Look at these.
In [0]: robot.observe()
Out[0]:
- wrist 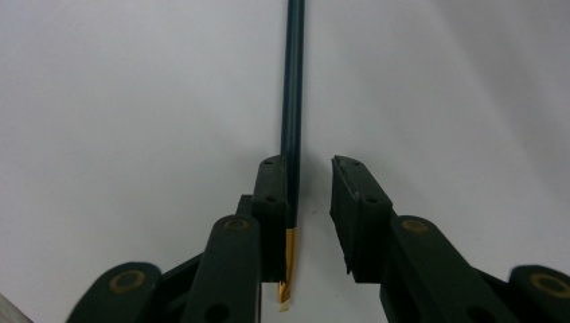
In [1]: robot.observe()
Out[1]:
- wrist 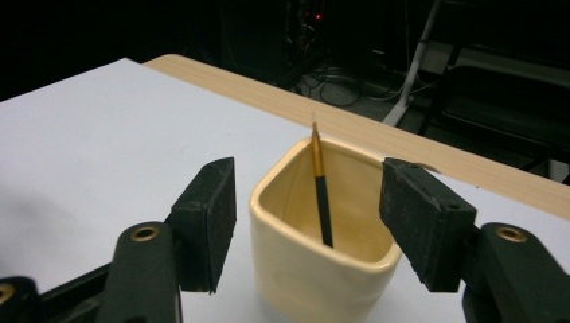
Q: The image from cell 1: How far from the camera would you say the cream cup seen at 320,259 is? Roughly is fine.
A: Around 0.14 metres.
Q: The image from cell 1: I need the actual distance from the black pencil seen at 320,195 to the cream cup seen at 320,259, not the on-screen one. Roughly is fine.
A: Roughly 0.06 metres in a straight line.
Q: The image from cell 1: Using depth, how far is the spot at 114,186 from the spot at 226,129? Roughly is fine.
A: approx 0.15 metres
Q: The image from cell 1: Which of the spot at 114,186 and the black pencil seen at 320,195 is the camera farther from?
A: I'd go with the spot at 114,186.
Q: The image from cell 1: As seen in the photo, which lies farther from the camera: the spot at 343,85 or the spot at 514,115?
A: The spot at 343,85, by depth.
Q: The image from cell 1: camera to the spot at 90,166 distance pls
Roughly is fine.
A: Close to 0.33 metres.
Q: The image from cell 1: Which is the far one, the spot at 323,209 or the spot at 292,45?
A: It would be the spot at 292,45.
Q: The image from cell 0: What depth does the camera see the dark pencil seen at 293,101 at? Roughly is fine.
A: The depth is 0.11 metres.
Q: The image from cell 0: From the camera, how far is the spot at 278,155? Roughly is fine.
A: Estimated at 0.12 metres.
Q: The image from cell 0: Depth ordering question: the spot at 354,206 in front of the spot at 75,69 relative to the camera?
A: Yep
